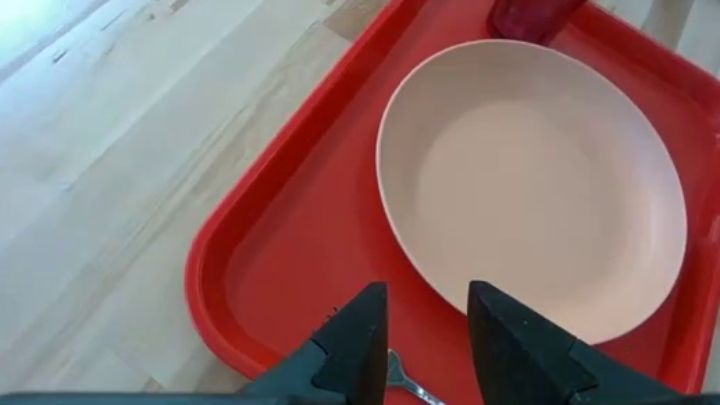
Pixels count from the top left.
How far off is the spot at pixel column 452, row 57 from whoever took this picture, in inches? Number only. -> 14.4
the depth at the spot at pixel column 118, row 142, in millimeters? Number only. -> 334
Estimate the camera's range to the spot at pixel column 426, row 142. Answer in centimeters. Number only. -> 35.8
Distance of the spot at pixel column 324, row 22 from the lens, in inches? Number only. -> 16.0
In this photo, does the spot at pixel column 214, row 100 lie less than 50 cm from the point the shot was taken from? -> yes
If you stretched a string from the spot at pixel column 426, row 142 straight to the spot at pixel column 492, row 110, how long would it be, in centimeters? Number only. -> 7.6
